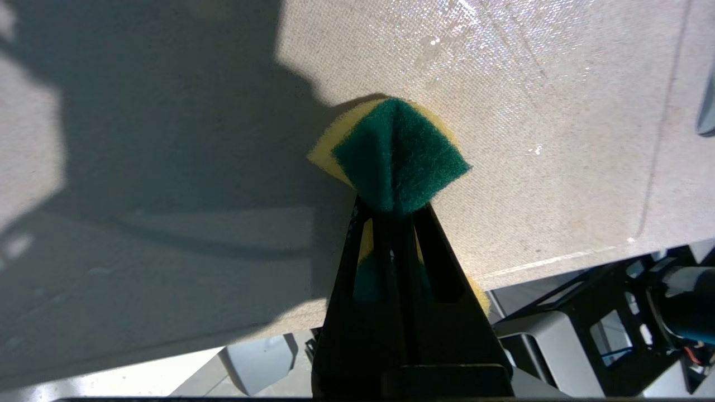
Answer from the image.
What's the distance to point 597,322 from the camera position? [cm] Its depth is about 43.3 centimetres.
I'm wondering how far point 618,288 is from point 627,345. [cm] Looks like 7.1 centimetres.
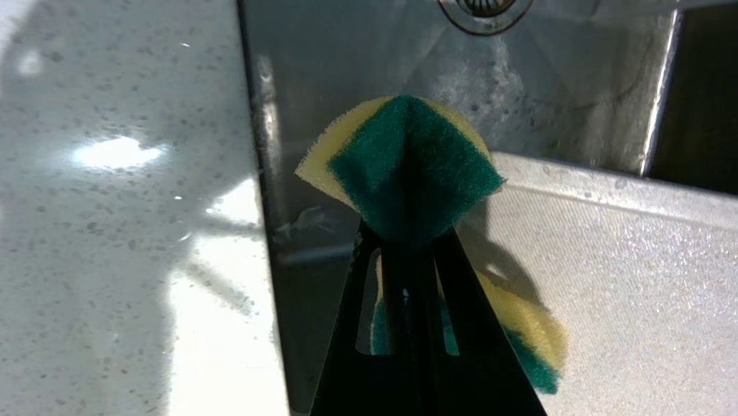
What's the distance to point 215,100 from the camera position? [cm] Its depth is about 22.0 centimetres.
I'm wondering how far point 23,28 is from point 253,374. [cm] Looks like 20.1 centimetres.
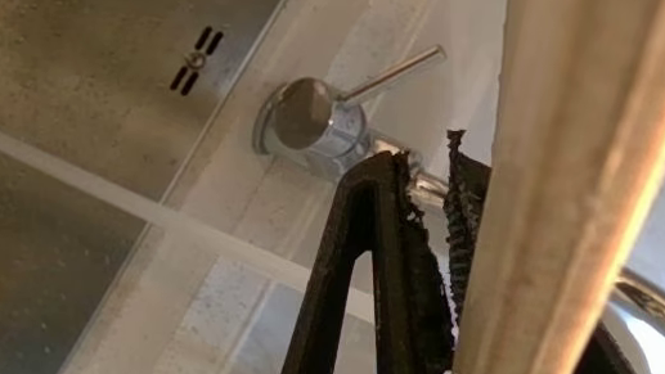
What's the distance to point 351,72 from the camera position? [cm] Its depth is about 60.4 centimetres.
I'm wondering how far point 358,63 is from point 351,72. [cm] Looks like 1.0 centimetres.
